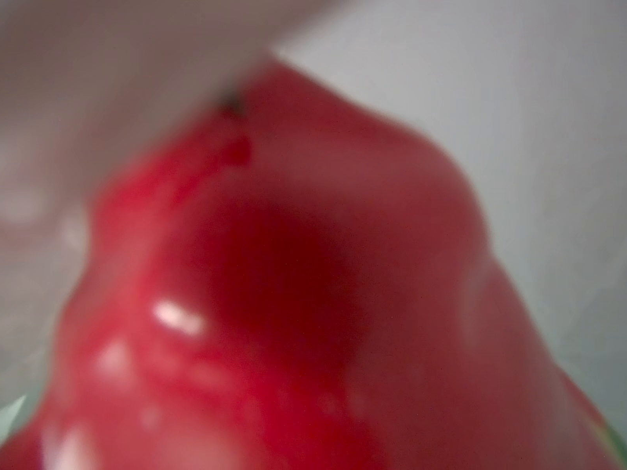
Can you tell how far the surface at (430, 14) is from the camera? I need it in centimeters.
about 34.6 centimeters

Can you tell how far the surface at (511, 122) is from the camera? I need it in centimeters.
about 27.0 centimeters

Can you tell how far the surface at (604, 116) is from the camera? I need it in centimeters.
about 23.9 centimeters

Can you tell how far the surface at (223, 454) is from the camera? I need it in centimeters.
about 6.4 centimeters

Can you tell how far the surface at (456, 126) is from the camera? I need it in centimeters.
about 29.4 centimeters

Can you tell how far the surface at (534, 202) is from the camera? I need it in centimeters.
about 24.6 centimeters

